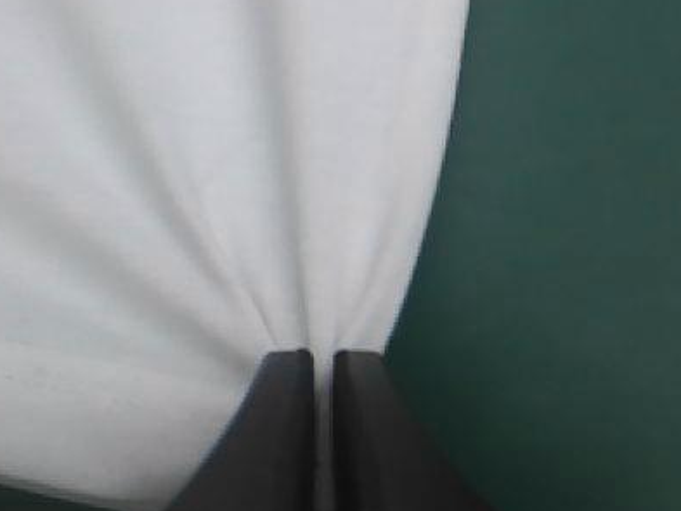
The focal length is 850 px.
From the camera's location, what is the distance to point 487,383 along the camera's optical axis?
0.626 feet

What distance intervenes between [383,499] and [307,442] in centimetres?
2.0

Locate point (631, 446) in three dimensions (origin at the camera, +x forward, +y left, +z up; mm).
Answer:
(186, -61, -40)

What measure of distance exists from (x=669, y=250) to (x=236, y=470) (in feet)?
0.44

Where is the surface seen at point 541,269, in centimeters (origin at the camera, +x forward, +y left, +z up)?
(19.4, -4.5, -0.3)

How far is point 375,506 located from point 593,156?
5.21 inches

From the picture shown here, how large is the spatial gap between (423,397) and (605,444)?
0.127ft

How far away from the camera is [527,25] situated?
201 millimetres

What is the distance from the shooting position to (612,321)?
191 millimetres

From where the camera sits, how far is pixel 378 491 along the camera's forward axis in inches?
3.37

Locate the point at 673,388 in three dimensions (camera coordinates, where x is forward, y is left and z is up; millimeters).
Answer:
(187, -70, -28)

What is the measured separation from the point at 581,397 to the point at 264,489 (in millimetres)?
120

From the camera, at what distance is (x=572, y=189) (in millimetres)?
195

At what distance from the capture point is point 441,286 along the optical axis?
19.5cm

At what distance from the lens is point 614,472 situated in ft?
0.61

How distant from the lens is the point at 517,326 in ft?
0.63

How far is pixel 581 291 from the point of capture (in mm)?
192
